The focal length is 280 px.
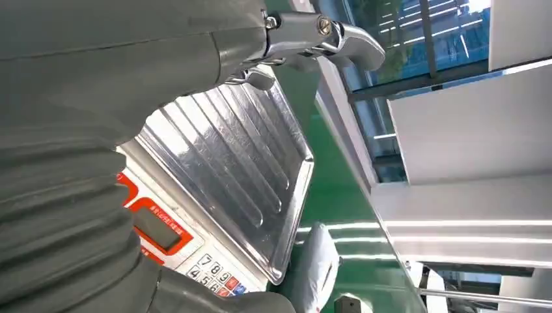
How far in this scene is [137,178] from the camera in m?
0.211

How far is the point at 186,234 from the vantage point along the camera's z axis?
250 millimetres

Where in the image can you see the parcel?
(319, 261)

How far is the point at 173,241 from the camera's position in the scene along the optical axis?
0.241m

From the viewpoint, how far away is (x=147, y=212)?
0.220 meters
